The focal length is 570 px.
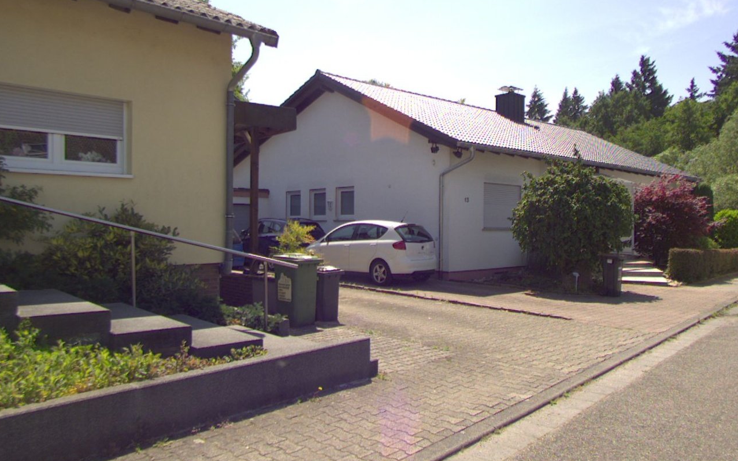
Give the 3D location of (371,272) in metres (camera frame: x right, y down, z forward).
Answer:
(0.08, 1.02, 14.43)

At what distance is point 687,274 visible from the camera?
16247mm

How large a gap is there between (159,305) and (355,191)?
12305 millimetres

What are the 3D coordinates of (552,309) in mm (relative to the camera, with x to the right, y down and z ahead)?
(3398, 1402, 10765)

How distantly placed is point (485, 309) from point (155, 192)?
20.3 feet

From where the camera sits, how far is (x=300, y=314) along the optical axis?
868 centimetres

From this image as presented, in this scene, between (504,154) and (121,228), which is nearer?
(121,228)

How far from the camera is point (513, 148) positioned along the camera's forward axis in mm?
15971

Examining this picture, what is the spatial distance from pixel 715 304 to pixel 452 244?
618 cm

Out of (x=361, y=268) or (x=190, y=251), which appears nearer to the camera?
(x=190, y=251)

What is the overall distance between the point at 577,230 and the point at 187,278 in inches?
352

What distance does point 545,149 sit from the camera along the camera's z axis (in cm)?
1715

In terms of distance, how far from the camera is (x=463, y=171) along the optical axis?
15.9 meters

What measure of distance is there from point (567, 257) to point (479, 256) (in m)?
2.89

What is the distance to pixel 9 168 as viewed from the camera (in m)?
6.41

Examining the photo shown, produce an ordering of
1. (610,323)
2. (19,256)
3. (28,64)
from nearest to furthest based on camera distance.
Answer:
(19,256)
(28,64)
(610,323)

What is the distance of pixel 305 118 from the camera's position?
20.5m

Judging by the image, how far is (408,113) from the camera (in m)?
15.8

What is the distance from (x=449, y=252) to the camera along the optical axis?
1562cm

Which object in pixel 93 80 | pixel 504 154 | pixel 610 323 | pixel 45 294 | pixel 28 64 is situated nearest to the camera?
pixel 45 294

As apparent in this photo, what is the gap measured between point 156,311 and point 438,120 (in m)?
12.4

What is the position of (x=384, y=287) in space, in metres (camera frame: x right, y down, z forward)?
(0.35, 1.31, 13.64)

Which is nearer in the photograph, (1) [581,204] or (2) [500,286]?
(1) [581,204]
